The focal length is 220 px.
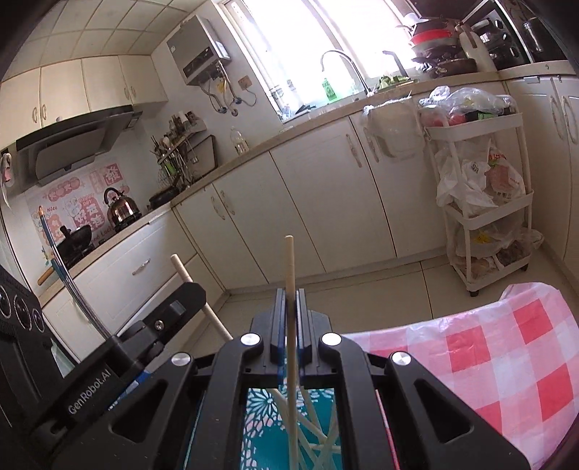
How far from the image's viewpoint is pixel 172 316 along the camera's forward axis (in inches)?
4.02

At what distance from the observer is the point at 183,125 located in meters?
1.374

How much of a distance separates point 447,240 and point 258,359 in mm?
923

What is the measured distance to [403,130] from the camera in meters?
0.574

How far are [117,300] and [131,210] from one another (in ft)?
2.099

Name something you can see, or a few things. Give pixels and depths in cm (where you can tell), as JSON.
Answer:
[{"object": "kettle", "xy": [119, 209], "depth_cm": 111.2}, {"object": "sink tap", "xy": [360, 75], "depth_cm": 90.8}, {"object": "white tiered trolley", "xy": [481, 202]}]

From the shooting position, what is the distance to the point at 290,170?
36.24 inches

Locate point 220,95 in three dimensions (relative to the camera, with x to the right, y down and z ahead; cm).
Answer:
(-50.5, -104.7, 128.6)

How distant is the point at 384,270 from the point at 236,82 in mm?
1522

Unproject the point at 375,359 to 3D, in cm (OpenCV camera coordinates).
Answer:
(3.1, 4.4, 7.0)

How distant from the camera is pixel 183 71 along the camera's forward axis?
1104 millimetres

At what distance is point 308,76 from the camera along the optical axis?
1.163m

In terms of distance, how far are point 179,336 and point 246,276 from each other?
554 millimetres

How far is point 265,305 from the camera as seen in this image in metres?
1.242

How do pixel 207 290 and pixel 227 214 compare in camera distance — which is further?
pixel 207 290

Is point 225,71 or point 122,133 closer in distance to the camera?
point 225,71

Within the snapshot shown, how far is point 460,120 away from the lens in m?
0.416

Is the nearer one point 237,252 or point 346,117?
point 346,117
